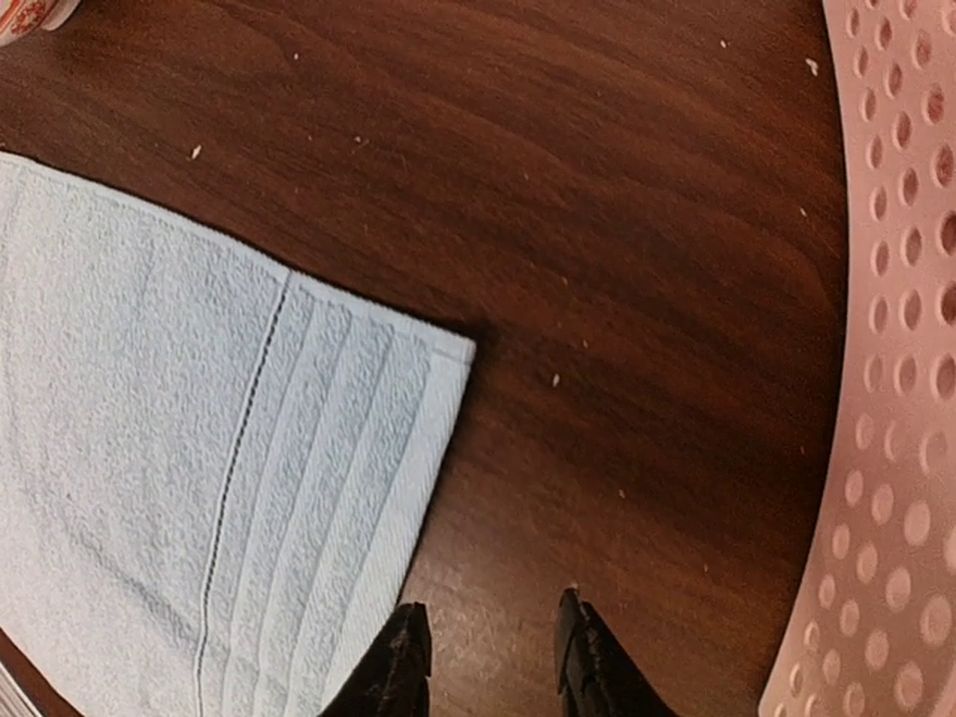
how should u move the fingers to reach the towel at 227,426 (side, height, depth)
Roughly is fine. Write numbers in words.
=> left: nine centimetres, up: zero centimetres and forward: seven centimetres
